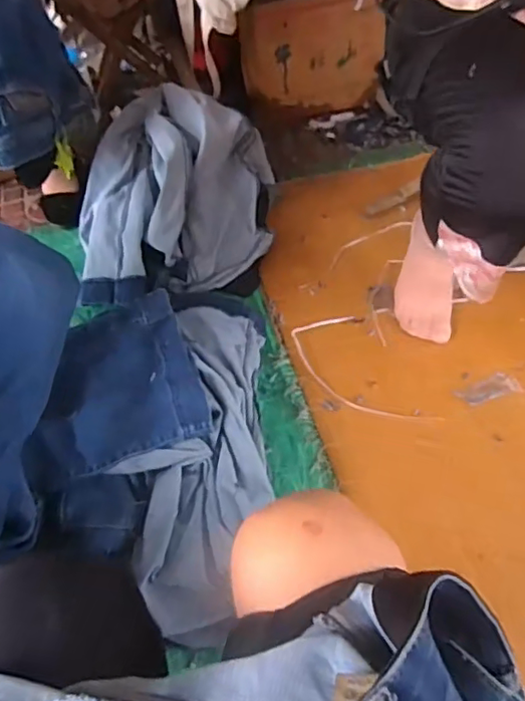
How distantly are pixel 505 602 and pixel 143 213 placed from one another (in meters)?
0.794

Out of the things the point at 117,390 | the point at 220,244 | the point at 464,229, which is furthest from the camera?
the point at 220,244

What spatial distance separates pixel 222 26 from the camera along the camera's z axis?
3.406 ft

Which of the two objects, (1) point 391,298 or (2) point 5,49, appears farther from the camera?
(1) point 391,298

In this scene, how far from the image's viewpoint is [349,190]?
1183mm

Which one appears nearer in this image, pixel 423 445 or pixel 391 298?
pixel 423 445

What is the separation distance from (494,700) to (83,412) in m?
0.557

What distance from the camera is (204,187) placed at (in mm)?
994

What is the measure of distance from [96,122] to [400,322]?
0.930 m

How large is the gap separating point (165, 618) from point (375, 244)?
0.722m

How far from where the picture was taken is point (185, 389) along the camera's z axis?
72.9cm

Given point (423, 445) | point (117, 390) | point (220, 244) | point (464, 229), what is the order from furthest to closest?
point (220, 244) → point (423, 445) → point (117, 390) → point (464, 229)

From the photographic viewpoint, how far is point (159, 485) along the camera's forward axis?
71.7cm

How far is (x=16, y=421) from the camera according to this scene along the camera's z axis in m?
0.656

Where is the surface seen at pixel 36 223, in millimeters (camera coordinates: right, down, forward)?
(-454, -255, 1180)

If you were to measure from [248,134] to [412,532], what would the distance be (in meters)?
0.721

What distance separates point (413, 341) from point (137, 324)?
0.436m

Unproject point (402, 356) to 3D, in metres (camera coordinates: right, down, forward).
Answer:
(0.220, 0.009, 0.927)

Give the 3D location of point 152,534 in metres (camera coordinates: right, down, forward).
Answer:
(-0.129, 0.216, 0.689)

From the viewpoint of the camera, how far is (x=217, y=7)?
1008mm

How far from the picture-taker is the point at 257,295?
102.0 cm

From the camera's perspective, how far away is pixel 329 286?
1.021m

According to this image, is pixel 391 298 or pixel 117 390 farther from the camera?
pixel 391 298
